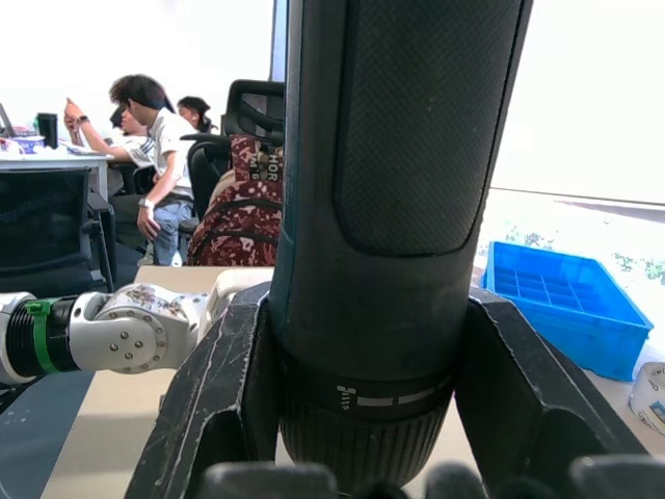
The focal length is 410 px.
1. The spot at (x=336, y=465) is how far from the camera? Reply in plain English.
Looks like 80mm.
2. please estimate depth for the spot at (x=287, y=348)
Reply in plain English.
Approximately 75mm.
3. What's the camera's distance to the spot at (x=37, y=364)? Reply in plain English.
Approximately 310mm.
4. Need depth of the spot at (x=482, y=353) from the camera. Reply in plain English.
About 73mm from the camera.
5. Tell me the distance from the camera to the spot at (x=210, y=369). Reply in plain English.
63mm from the camera.
